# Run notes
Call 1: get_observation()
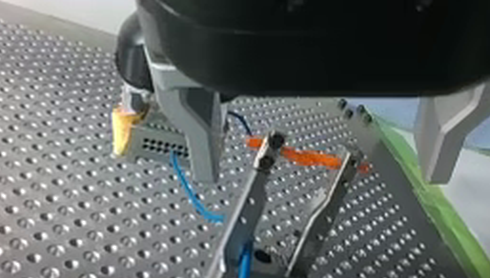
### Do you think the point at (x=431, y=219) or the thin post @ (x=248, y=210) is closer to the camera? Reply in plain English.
The thin post @ (x=248, y=210), by the look of it.

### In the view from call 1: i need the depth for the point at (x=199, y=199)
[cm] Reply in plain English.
Its depth is about 44.0 cm.

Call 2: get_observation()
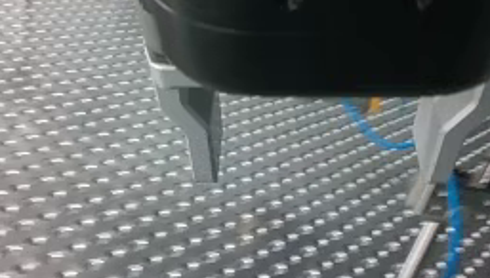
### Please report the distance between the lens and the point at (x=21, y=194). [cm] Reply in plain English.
That's 33.4 cm.

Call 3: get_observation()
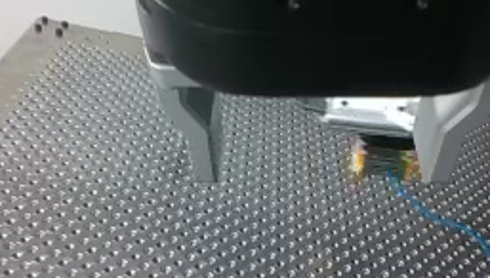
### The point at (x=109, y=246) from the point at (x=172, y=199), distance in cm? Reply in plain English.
About 9.6 cm, straight-line.

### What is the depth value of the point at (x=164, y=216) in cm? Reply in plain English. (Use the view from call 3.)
Roughly 60.6 cm.

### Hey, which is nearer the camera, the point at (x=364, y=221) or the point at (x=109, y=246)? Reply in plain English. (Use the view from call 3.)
That would be the point at (x=109, y=246).

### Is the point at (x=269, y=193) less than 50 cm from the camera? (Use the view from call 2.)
yes

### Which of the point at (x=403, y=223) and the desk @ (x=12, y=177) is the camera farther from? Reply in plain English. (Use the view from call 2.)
the point at (x=403, y=223)

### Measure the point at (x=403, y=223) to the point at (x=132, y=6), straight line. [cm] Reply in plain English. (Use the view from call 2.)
The distance is about 37.1 cm.

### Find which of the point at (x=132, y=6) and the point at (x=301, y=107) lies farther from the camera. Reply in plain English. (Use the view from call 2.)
The point at (x=132, y=6).

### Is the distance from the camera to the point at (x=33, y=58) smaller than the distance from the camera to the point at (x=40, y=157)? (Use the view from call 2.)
no

